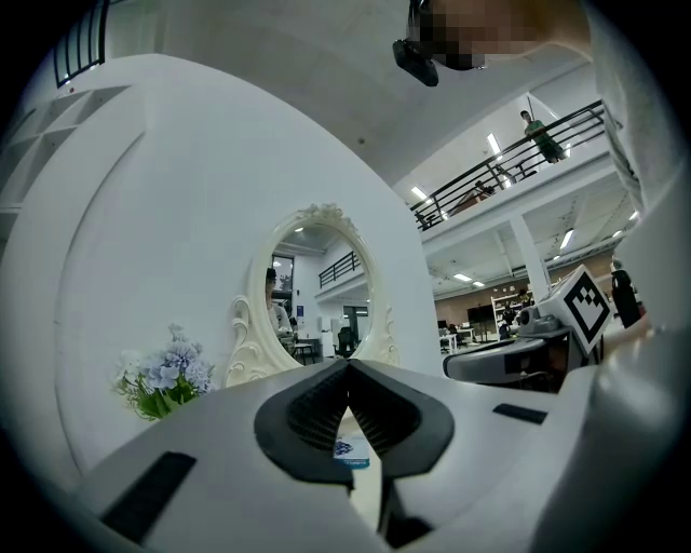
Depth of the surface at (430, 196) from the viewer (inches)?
around 157.1 inches

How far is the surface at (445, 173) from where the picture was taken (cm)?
around 362.0 centimetres

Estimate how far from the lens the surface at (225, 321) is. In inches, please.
around 15.3 inches

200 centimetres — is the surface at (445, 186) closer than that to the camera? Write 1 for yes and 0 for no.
0

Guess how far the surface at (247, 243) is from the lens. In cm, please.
around 48.6 centimetres

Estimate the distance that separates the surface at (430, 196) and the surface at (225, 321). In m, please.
around 5.101 metres

